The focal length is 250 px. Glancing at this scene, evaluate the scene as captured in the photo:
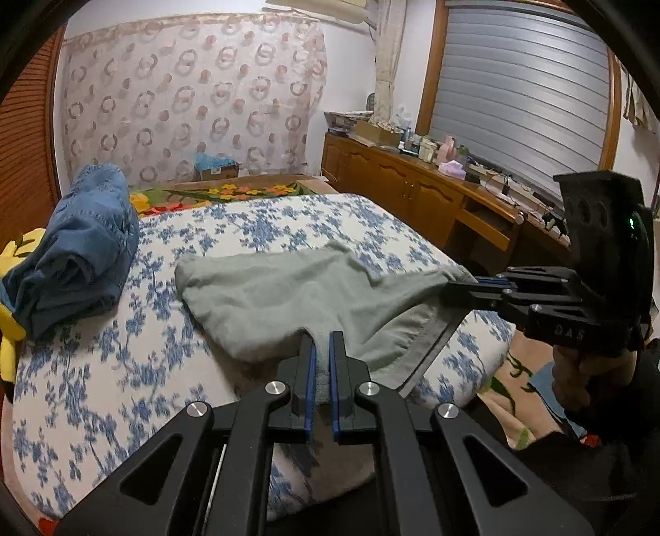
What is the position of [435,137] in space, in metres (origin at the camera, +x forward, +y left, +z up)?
(1.653, -0.879, 1.095)

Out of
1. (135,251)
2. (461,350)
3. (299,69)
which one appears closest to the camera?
(461,350)

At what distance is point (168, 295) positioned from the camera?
0.250 m

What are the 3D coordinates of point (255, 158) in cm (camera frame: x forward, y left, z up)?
(191.9, 57.3, 98.8)

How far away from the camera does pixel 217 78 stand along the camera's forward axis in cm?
137.8

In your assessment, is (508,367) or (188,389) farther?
(508,367)

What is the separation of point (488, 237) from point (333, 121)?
1.656 metres

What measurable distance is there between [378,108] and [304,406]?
231.8cm

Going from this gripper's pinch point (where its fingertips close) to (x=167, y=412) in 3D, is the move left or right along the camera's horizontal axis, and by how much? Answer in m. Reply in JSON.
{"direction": "left", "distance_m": 0.123}

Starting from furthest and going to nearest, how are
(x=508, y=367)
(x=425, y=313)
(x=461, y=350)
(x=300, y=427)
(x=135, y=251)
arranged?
(x=508, y=367)
(x=135, y=251)
(x=461, y=350)
(x=425, y=313)
(x=300, y=427)

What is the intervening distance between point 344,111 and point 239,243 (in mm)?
2234

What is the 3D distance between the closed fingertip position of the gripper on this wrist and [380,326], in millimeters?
46

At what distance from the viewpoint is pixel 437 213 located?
1359mm

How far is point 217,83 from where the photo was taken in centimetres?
140.0

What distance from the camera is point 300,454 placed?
15.0cm

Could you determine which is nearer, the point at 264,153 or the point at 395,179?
the point at 395,179

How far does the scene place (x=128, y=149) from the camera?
1.333 meters

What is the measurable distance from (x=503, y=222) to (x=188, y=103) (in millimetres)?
2247

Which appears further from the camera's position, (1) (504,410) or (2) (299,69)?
(2) (299,69)

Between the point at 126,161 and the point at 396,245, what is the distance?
2.078m

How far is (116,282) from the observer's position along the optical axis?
22.0 cm

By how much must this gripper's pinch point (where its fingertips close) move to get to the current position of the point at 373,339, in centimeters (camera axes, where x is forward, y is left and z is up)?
(1.9, -3.0, -0.3)

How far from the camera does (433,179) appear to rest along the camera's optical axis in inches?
52.10

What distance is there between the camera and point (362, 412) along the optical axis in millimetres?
71

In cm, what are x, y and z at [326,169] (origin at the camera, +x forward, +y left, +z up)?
(219.6, -2.4, 98.0)

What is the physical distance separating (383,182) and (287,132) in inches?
37.15

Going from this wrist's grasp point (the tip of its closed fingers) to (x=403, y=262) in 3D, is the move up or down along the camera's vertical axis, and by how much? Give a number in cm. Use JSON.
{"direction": "up", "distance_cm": 5.8}
